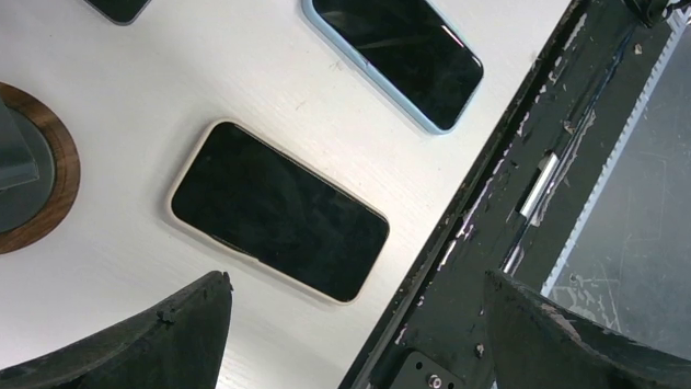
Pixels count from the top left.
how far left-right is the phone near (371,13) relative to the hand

right 11 millimeters

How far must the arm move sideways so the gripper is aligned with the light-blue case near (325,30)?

left 21 millimeters

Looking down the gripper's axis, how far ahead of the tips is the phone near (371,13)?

250 millimeters

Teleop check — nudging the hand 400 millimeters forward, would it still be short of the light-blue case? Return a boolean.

false

